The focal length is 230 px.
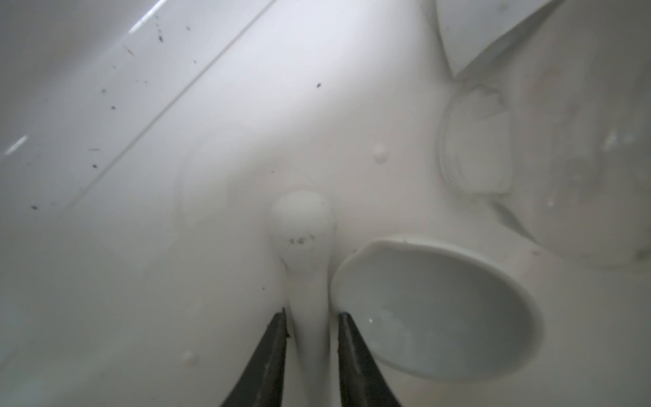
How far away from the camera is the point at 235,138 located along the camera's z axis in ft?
0.276

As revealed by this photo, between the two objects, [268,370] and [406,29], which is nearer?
[268,370]

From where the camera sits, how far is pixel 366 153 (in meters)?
0.091

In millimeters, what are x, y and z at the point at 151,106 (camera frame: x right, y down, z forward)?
(-55, -29, 78)

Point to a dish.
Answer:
(433, 310)

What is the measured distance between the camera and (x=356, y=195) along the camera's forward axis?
9.3cm

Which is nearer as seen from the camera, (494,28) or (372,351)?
(494,28)

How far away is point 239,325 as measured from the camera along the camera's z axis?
0.095 meters

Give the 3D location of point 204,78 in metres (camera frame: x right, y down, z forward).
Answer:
(-0.038, -0.039, 0.080)

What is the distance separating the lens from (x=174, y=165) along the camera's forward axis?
0.082m

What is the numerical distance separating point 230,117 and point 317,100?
3.2 cm

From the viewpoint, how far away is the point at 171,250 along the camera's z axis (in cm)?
8.6

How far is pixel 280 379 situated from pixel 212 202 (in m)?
0.065

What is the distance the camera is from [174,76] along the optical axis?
7.8 cm

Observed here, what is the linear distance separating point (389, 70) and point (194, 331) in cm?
12.5

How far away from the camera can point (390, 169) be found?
93 mm

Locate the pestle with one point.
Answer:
(302, 226)

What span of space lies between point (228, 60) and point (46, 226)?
0.267ft
